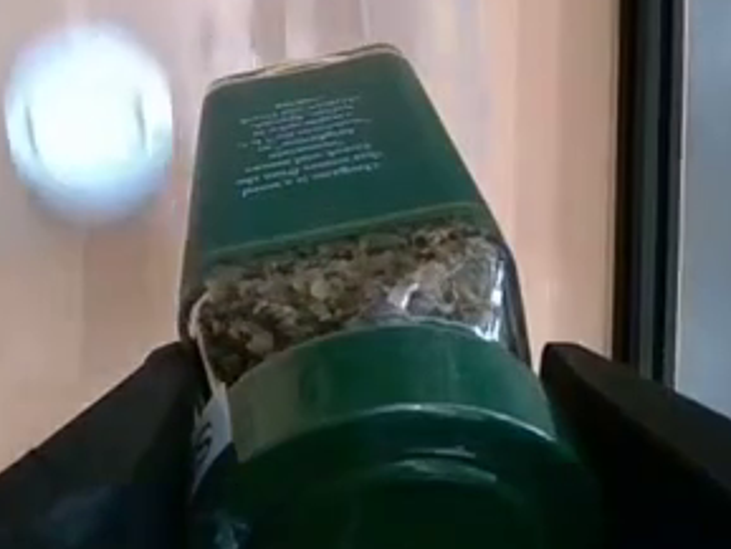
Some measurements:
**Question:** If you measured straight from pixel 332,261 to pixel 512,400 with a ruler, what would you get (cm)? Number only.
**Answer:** 2.7

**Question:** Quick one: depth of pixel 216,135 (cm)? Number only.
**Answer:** 12.6

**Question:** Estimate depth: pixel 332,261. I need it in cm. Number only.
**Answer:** 9.7

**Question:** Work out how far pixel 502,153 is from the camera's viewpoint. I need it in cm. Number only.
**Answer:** 38.2

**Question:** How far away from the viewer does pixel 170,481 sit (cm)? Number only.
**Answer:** 8.4

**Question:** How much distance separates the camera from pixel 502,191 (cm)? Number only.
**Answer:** 38.3

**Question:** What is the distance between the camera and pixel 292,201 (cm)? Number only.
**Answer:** 10.7

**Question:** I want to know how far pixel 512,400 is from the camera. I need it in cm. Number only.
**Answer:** 8.3

